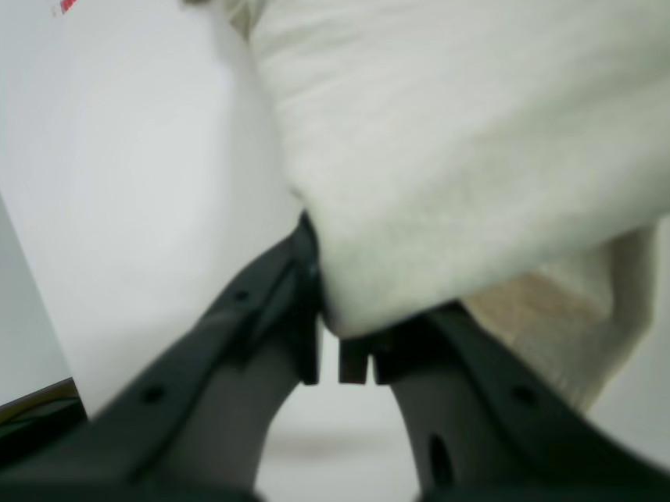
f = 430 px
[INFO] point <28, 349> z distance from camera: 48 cm
[INFO] which nearer point <382, 470> or point <119, 136>: Point <382, 470>
[INFO] closest between point <662, 371> and point <105, 122>: Point <662, 371>
[INFO] point-to-point distance point <382, 470>–point <304, 295>: 17 cm
[INFO] depth to point <304, 295>: 10 cm
[INFO] point <575, 322> distance from viewpoint: 15 cm
